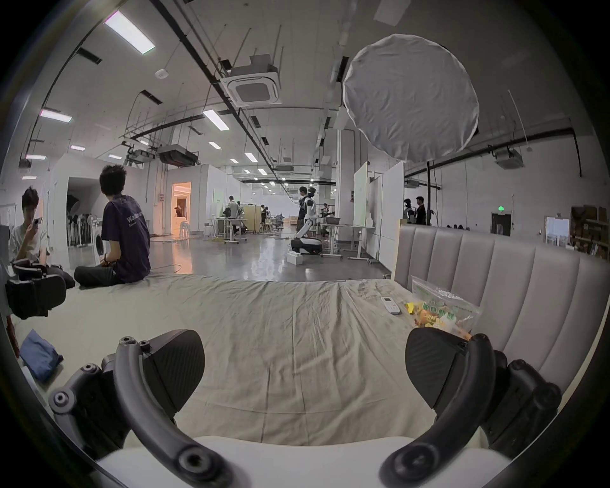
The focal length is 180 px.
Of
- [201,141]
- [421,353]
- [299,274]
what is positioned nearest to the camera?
[421,353]

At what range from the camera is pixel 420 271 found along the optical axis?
739 mm

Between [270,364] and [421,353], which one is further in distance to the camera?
[270,364]

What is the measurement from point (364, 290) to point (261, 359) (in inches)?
25.37

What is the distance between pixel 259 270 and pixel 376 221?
8.114ft

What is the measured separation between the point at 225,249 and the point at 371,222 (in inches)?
138.66

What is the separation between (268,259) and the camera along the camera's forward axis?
3.53 meters

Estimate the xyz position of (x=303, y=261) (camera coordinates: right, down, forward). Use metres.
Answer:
(-0.041, 0.327, 3.453)

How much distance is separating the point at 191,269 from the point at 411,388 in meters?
3.20

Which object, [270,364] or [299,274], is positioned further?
[299,274]

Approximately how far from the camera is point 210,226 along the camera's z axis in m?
6.11

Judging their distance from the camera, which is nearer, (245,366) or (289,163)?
(245,366)

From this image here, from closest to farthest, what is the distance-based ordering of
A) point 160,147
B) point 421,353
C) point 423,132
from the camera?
point 421,353
point 423,132
point 160,147

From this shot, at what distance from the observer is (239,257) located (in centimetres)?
358.1

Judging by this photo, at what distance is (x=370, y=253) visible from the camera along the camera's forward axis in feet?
12.61

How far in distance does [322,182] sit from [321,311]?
6.76m

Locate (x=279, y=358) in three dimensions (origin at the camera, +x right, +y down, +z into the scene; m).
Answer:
(-0.066, 0.295, 0.402)

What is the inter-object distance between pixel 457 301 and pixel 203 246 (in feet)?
17.21

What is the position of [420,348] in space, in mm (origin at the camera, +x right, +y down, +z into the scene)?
(60, 54, 71)

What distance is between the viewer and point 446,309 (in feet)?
1.27

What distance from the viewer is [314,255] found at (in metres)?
4.03

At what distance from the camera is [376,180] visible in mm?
3542

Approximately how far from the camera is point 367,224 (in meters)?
3.61
